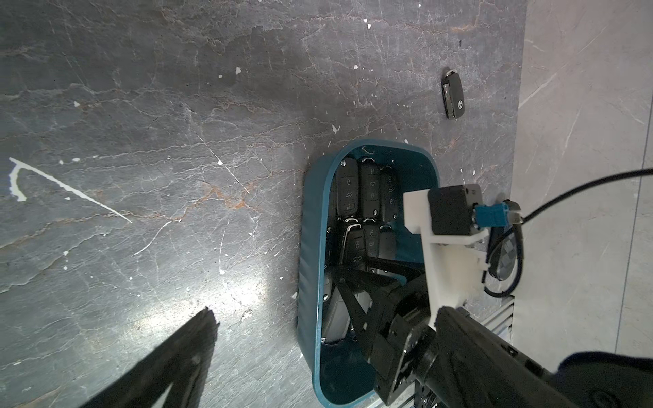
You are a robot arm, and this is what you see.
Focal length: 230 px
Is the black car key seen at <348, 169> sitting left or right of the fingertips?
Right

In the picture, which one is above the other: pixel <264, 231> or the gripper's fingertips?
Pixel <264, 231>

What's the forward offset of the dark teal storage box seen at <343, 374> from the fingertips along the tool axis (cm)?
~7.8 cm

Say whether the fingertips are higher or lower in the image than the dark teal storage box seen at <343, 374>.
Higher

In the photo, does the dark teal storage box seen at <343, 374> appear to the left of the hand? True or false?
False

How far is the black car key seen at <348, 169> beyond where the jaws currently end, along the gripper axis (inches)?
~6.9 in

